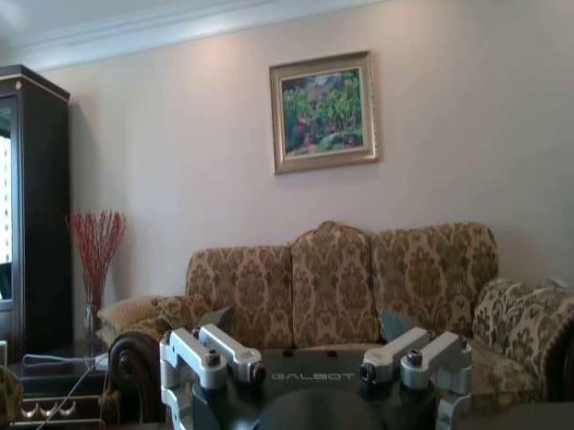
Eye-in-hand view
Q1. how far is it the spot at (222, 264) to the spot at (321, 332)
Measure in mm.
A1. It comes to 732 millimetres.

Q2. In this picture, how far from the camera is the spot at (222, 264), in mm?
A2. Somewhere near 2021 millimetres.

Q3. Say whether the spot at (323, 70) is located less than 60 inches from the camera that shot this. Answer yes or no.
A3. No

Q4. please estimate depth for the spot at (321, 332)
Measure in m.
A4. The spot at (321, 332) sits about 1.834 metres away.

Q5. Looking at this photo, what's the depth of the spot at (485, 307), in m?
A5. Around 1.635 metres.

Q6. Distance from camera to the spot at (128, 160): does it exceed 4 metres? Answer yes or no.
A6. No

